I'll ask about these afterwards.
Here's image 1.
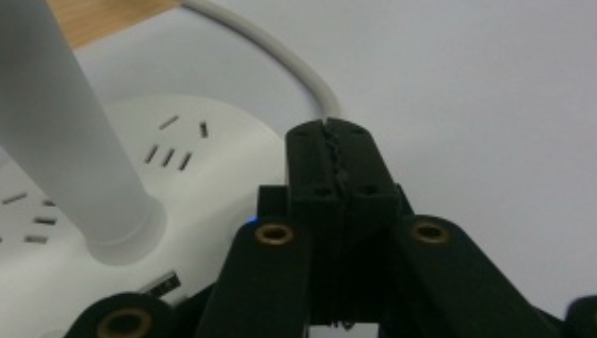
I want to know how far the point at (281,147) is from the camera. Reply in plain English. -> Roughly 15.5 cm from the viewpoint.
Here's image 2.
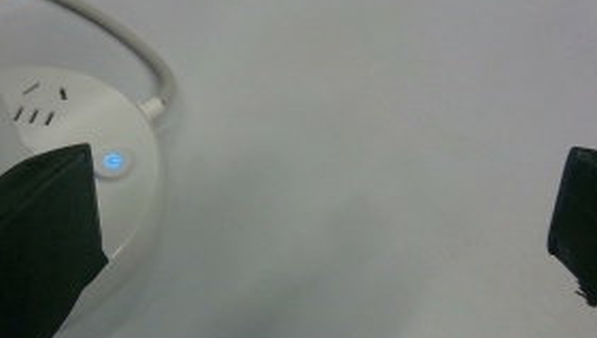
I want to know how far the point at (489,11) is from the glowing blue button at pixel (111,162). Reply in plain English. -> roughly 29.4 cm
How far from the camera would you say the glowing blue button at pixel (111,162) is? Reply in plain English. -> It's roughly 18.1 cm from the lens.
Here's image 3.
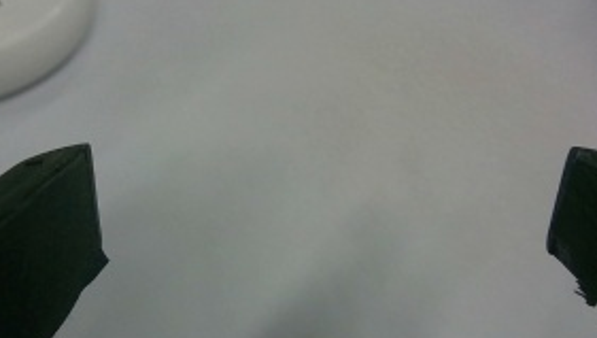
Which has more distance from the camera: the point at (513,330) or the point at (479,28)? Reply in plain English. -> Farther: the point at (479,28)
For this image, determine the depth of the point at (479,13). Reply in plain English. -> It's 29.1 cm away.
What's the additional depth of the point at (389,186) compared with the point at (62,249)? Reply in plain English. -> I'd say 13.3 cm.
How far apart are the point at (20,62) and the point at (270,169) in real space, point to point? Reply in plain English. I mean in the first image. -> About 8.4 cm.
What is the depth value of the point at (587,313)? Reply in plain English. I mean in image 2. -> Looks like 21.6 cm.
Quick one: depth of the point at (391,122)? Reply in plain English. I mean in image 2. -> Somewhere near 26.2 cm.
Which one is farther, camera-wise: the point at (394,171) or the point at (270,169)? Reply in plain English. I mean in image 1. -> The point at (394,171) is more distant.
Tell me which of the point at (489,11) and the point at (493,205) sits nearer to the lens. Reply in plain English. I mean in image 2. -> The nearer one is the point at (493,205).
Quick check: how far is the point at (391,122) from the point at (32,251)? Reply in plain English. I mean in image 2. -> The distance is about 21.8 cm.
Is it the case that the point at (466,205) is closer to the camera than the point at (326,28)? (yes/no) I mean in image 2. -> yes
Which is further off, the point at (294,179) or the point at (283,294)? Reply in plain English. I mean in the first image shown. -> The point at (294,179).
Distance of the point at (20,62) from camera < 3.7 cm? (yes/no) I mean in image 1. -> no
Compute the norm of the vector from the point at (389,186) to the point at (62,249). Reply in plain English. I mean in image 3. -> Just about 15.5 cm.
